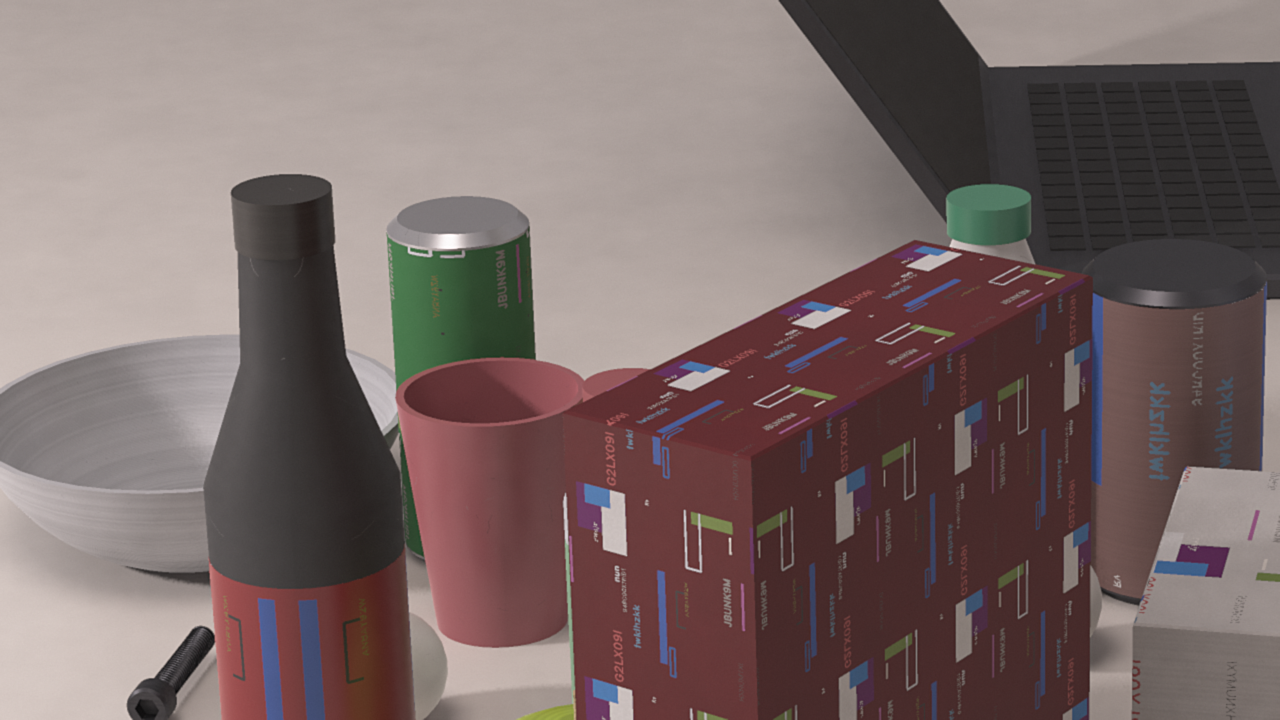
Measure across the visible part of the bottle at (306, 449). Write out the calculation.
Actual span ≈ 5.3 cm
Edge pixels: (212, 455), (387, 444)
Span in pixels = √((387 - 212)² + (455 - 444)²) = 175 px
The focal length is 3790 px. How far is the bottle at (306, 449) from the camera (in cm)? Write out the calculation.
Depth = focal length × actual span / span in pixels = 3790 × 5.3 / 175 = 114.8 cm
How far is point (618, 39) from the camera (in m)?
2.114
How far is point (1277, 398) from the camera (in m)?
1.568
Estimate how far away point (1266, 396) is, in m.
1.570
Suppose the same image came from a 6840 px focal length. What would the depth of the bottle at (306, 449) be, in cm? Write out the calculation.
Depth = focal length × actual span / span in pixels = 6840 × 5.3 / 175 = 207.2 cm
